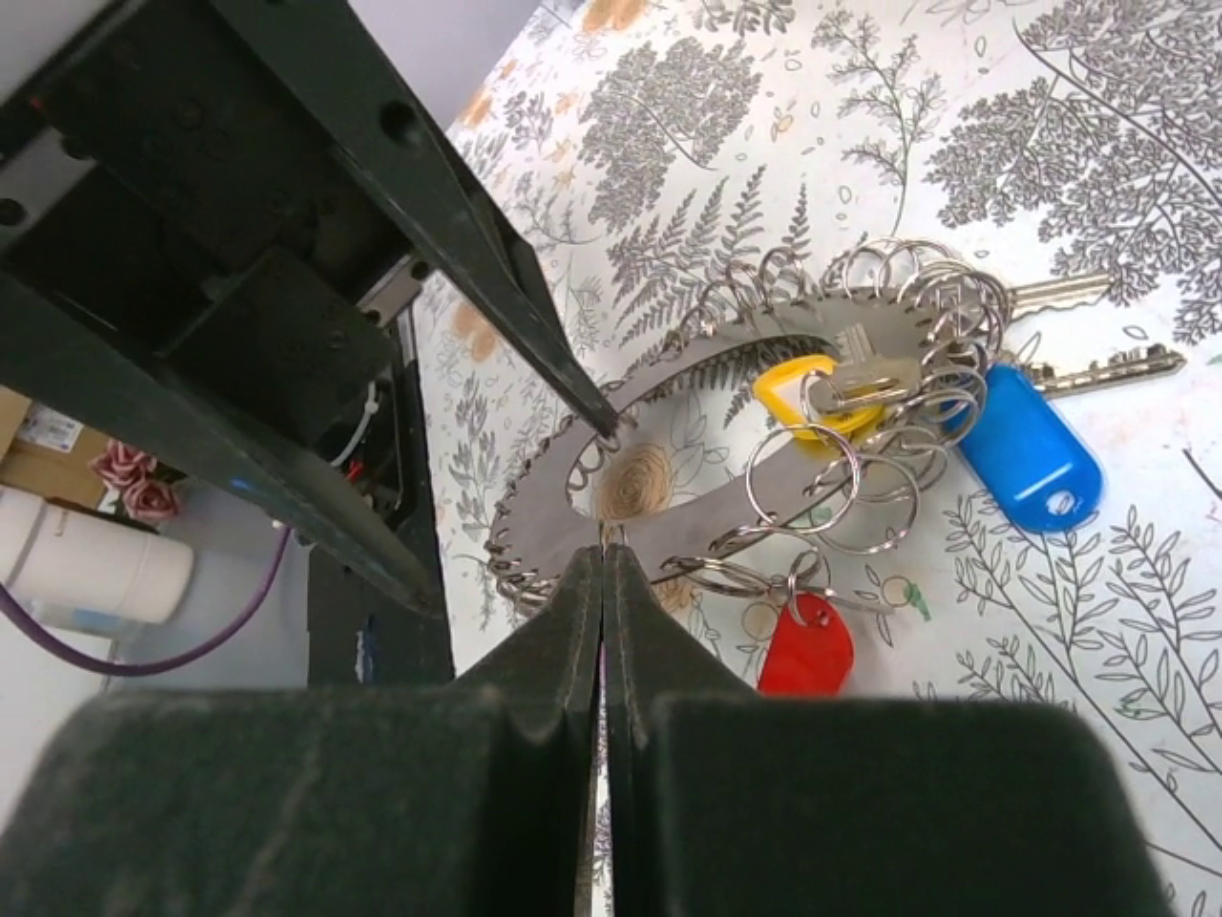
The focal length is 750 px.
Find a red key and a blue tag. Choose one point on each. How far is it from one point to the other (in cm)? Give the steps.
Red key: at (808, 663), depth: about 18.6 cm
Blue tag: at (1037, 469), depth: about 16.8 cm
Offset across the image: about 6.8 cm
Depth offset = 18.6 - 16.8 = 1.8 cm
Total distance = sqrt(offset across the image^2 + depth offset^2) = sqrt(6.8^2 + 1.8^2) = 7.0 cm
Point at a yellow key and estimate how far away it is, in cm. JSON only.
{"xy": [778, 390], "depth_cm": 18.8}
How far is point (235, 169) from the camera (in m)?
0.164
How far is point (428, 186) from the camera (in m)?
0.160
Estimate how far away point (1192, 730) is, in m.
0.139
